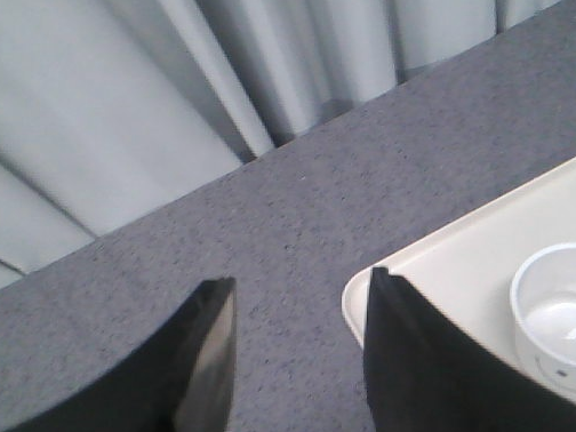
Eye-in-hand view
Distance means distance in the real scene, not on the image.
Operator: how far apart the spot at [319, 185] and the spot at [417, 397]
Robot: 52.7 centimetres.
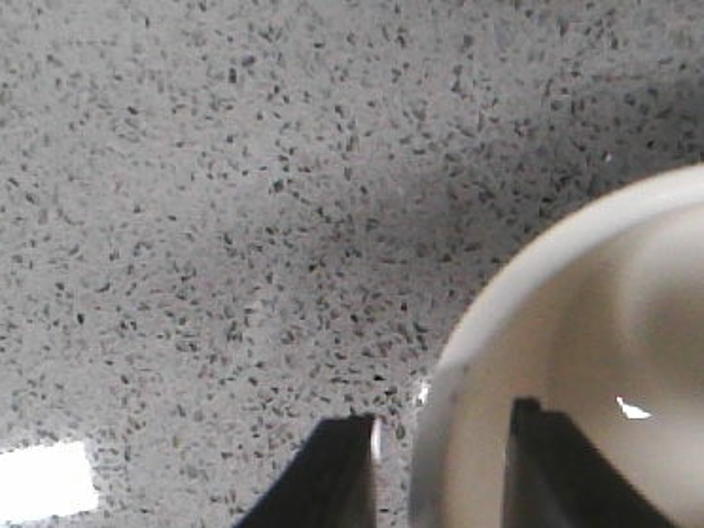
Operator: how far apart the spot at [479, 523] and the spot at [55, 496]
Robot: 15.0 centimetres.
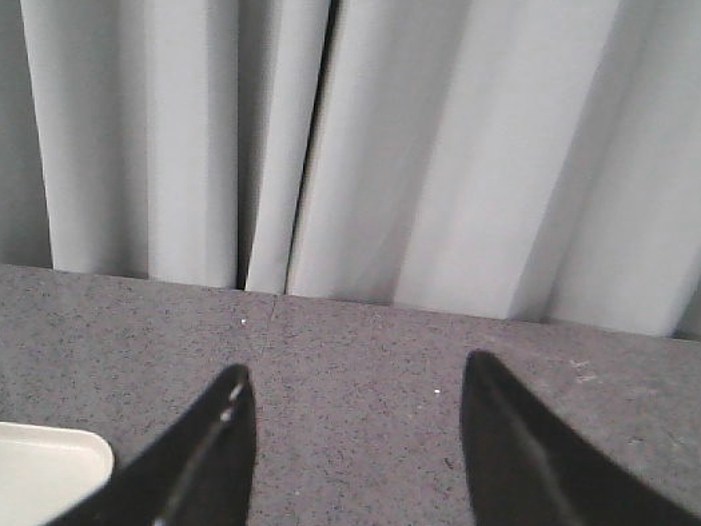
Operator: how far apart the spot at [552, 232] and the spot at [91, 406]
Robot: 44.5 centimetres.
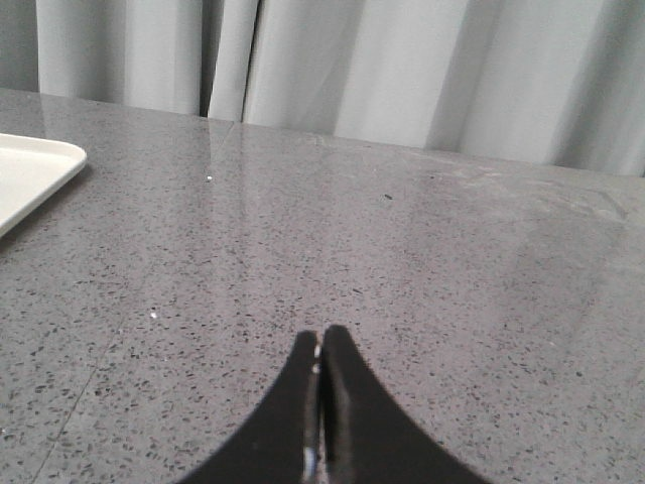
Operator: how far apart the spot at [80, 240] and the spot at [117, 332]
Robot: 9.6 centimetres.
